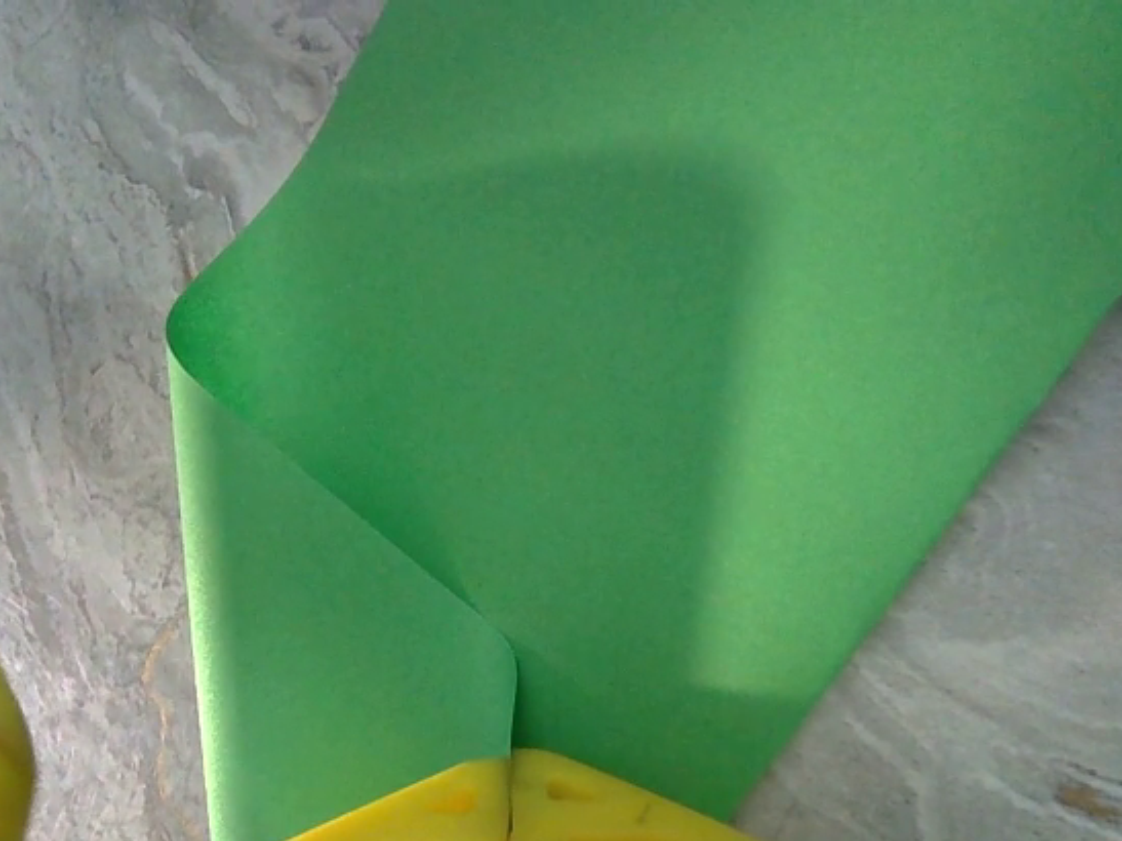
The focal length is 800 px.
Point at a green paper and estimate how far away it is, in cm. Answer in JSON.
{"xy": [636, 318], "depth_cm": 9.3}
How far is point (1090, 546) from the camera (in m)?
0.073
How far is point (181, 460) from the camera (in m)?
0.124
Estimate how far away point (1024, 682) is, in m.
0.075
